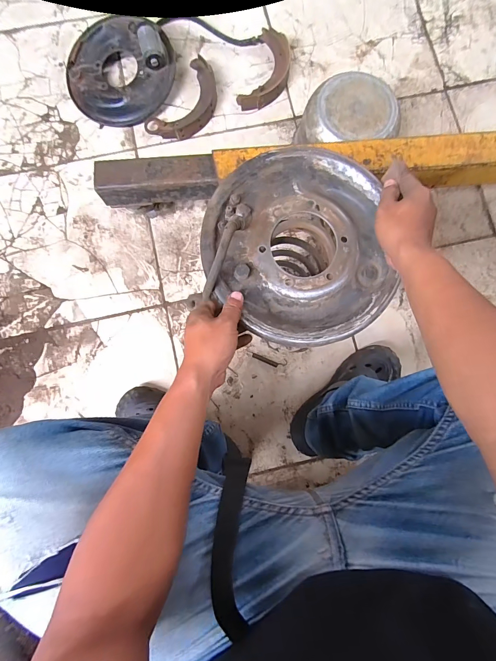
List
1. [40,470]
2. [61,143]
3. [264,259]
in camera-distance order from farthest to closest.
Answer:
[61,143] → [264,259] → [40,470]

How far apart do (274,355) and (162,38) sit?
77.9 centimetres

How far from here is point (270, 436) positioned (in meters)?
0.694

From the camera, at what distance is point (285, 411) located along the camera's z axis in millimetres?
705

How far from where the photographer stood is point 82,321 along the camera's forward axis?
73.5cm

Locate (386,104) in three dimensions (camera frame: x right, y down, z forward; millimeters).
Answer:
(286, -468, 666)

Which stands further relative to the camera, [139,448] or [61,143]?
[61,143]

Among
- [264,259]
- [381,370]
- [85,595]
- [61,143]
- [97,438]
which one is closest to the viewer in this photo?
[85,595]

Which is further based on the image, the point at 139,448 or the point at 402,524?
the point at 402,524

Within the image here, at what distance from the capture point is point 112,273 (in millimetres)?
745

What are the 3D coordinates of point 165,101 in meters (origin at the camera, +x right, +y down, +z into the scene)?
(-0.201, -0.559, 0.785)

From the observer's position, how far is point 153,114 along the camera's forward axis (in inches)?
30.85

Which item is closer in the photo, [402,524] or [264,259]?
[402,524]

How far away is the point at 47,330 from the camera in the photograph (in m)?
0.730

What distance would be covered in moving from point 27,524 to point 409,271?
16.87 inches

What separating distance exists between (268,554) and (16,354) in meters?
0.696

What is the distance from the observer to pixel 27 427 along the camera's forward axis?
11.87 inches

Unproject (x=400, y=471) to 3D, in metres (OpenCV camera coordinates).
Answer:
(0.167, 0.154, 0.351)

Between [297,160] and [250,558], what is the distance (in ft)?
1.591

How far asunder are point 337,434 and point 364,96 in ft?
2.236

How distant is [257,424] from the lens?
699mm

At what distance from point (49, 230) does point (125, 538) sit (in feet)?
2.461

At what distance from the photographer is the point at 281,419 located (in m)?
0.702
